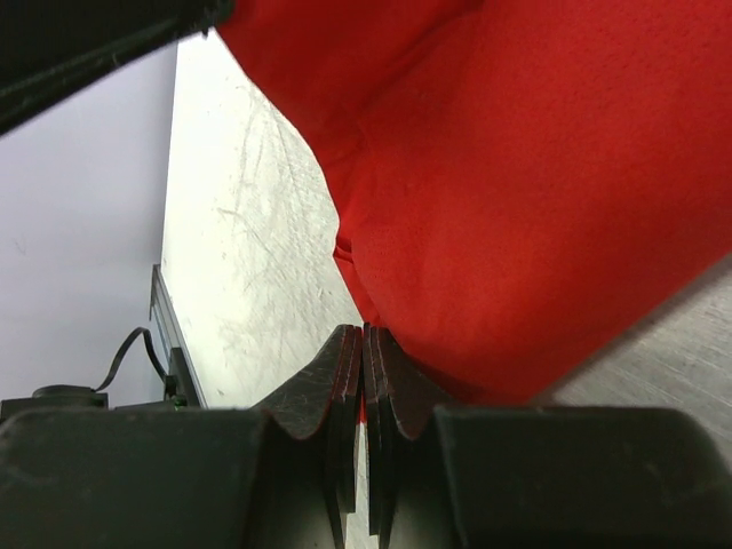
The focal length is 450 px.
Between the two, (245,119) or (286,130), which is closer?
(286,130)

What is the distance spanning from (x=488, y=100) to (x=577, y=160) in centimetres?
2.8

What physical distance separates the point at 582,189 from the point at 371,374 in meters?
0.060

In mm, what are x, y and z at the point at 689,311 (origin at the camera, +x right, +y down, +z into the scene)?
(60, 7, 82)

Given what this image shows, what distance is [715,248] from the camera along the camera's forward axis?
7.3 cm

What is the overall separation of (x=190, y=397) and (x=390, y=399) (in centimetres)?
38.5

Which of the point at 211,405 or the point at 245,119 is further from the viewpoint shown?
the point at 211,405

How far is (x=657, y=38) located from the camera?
76 mm

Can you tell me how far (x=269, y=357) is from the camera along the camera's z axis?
0.261m

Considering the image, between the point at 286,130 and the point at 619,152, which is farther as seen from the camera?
the point at 286,130

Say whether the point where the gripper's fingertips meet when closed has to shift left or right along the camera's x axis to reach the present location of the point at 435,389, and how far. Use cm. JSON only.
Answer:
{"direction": "right", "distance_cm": 1.7}

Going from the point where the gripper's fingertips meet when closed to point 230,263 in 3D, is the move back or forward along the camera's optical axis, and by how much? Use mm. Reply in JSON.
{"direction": "forward", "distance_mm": 181}

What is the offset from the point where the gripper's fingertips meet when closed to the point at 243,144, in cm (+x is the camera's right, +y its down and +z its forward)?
(-7.9, -10.6, 15.6)

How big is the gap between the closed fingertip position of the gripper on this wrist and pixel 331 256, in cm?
5.7

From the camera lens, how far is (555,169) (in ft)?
0.292

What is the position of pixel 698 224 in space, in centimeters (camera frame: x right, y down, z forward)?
(5.4, -0.8, 7.2)

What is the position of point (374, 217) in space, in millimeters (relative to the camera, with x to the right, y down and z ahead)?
(3, -16, 132)

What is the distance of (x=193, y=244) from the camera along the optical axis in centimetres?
43.9

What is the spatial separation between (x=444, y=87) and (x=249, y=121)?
0.210 m

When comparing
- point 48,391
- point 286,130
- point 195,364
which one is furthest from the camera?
point 195,364

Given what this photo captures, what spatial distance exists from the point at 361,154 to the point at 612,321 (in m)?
0.081

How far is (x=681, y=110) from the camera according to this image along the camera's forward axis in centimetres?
7.3

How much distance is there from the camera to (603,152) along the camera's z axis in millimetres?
82

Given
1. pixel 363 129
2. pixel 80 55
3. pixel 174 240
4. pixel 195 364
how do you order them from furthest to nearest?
pixel 174 240
pixel 195 364
pixel 363 129
pixel 80 55

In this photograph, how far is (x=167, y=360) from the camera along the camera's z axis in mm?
549

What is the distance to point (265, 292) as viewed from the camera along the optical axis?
0.876ft
